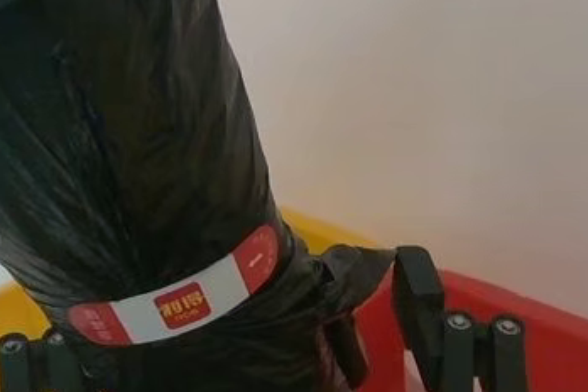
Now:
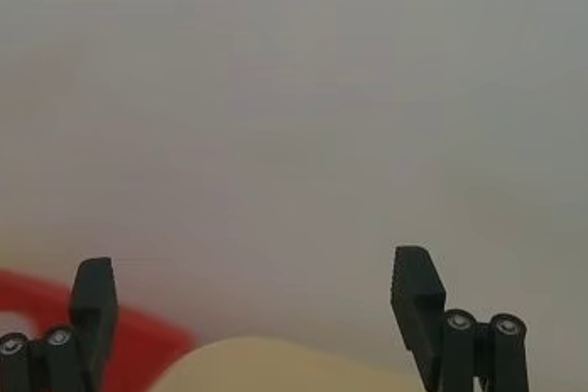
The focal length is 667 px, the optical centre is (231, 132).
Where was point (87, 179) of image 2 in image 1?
[532, 167]
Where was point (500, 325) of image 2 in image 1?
on the gripper
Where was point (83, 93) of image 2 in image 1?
[545, 54]
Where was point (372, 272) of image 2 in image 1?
out of view
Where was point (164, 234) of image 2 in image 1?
out of view
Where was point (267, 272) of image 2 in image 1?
out of view
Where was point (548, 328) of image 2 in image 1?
out of view
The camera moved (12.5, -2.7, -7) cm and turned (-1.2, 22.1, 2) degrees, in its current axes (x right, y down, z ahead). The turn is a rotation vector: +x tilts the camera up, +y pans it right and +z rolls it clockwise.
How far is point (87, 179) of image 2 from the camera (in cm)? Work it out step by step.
In image 1: (532, 167)
Lens distortion: small
Without the rotation = (532, 167) rotated by (1.2, -22.1, -2) degrees = (257, 145)
Parallax in x = 257 - 87 = 170 px
Pixels from centre = 257 - 231 = 26 px
Depth = (focal length · move right - pixels from centre · move ahead) / parallax = (667 · 12.5 - 26 · (-7)) / 170 = (8337.5 - (-182)) / 170 = 8519.5 / 170 = 50.1 cm
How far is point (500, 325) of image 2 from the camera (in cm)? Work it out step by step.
In image 1: it moves with the camera, so can't triangulate
Depth by eye ≈ 14.7 cm
